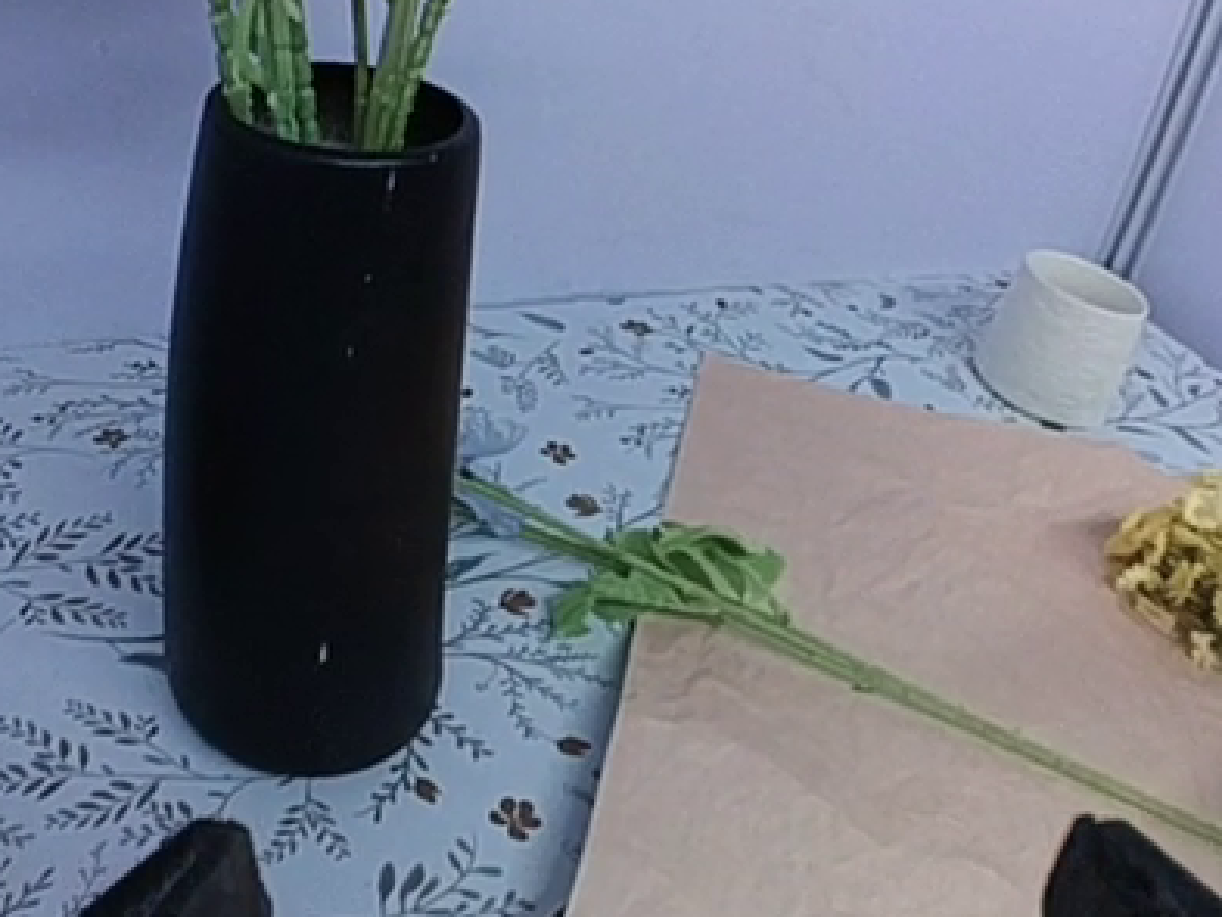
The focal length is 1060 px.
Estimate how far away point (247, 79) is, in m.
0.218
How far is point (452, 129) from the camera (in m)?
0.269
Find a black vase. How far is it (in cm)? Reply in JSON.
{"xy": [321, 309], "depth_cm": 23.9}
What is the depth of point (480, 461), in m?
0.492
